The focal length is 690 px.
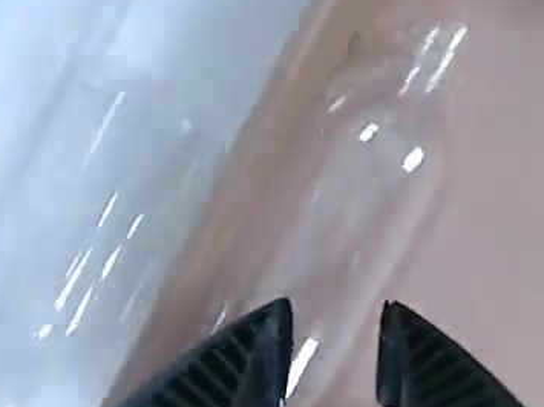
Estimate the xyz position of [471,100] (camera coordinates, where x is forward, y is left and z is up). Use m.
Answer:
(0.183, -0.053, 0.028)

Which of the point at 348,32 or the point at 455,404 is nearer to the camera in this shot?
the point at 455,404

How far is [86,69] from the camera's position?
0.19 metres

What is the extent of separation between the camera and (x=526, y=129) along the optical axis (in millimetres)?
182

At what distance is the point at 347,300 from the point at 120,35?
0.09 meters

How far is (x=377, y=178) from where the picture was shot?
18.7cm

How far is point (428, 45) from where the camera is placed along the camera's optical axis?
18.4 centimetres

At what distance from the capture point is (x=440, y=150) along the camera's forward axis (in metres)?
0.18

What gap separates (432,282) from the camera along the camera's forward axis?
187 millimetres

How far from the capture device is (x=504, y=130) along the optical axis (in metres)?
0.18

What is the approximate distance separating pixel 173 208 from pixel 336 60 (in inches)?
2.32

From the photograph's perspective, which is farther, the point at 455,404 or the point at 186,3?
the point at 186,3

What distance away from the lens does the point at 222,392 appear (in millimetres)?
109

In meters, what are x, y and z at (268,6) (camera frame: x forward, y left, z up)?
(0.186, 0.001, 0.051)

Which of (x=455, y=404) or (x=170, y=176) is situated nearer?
(x=455, y=404)

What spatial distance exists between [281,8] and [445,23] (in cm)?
4.3

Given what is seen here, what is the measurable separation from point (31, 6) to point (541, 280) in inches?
6.12

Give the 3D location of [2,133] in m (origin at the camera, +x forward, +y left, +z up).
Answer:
(0.197, 0.072, 0.018)

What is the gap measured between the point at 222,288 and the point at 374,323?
43mm

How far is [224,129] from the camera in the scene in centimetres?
18.9

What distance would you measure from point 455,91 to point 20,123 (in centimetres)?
11.7
